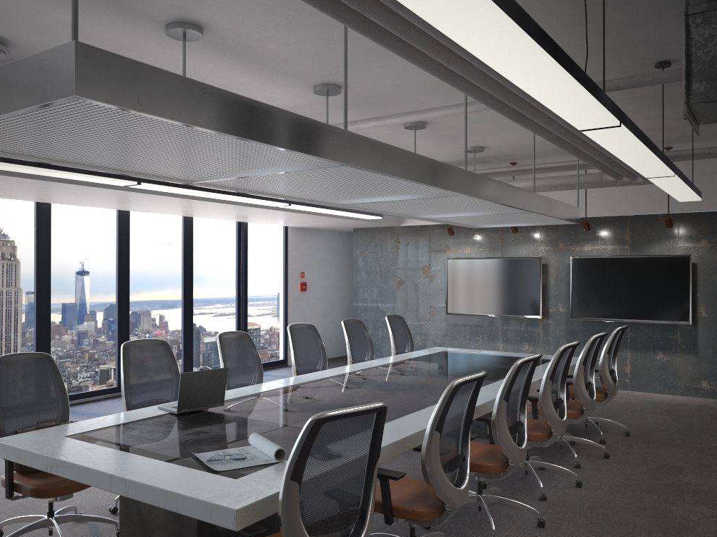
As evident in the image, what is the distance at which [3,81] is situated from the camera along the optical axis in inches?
96.2

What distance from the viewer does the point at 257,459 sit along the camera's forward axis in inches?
125

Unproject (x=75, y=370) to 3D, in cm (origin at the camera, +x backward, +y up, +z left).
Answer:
(-820, -132, 366)

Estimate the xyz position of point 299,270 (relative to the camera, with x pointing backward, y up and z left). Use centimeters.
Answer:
(-1186, -3, 111)

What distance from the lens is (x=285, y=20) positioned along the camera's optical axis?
13.7 feet

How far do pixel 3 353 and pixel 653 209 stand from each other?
8683mm

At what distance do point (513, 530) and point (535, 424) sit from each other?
1192mm

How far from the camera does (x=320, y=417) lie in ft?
7.88

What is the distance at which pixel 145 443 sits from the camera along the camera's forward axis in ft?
11.5

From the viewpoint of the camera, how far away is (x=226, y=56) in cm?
487

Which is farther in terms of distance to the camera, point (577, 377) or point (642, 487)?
point (577, 377)

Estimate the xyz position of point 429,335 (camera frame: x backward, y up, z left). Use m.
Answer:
(-10.93, -1.17, -1.22)

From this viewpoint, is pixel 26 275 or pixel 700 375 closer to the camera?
pixel 26 275

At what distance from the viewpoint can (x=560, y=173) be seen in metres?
9.70

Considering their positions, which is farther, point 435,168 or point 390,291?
point 390,291

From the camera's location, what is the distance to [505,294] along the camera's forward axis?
10.0 meters

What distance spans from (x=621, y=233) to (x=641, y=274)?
671 millimetres

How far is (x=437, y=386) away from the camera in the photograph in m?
5.27

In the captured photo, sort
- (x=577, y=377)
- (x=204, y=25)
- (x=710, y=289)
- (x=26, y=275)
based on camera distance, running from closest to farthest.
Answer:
(x=204, y=25) → (x=577, y=377) → (x=26, y=275) → (x=710, y=289)

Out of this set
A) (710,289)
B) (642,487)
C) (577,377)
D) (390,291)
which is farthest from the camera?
(390,291)

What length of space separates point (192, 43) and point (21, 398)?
106 inches

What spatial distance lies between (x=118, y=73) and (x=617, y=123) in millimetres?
2369

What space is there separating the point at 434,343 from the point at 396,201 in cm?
575
